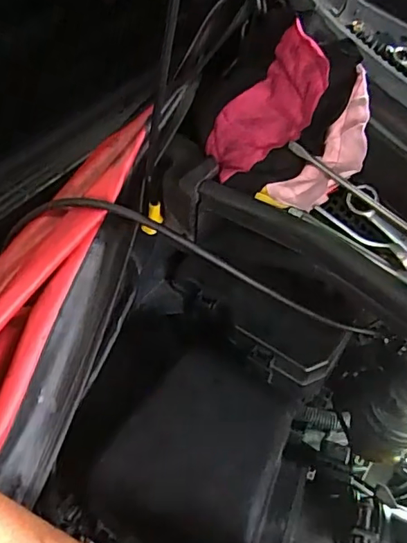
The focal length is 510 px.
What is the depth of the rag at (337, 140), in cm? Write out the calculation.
Edges: (361, 64), (255, 198)
Real size ≈ 12.7 cm
Size in pixels = √((361 − 255)² + (198 − 64)²) = 171 px
Distance = focal length × real size ÷ size in pixels = 510 × 12.7 ÷ 171 = 37.9 cm
